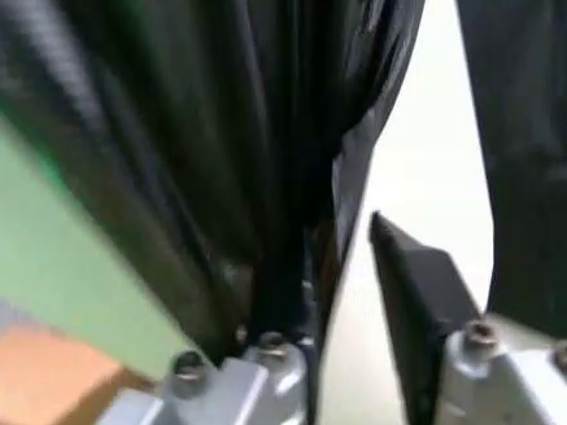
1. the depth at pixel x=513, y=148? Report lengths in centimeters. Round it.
Roughly 35 cm from the viewpoint.
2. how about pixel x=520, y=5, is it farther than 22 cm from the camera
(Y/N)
Y
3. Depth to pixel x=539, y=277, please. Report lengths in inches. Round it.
Approximately 14 in.
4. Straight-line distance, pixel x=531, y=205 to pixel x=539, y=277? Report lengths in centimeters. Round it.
Just about 5 cm.
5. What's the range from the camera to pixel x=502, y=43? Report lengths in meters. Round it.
The depth is 0.35 m.
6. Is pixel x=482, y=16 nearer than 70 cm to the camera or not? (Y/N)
Y
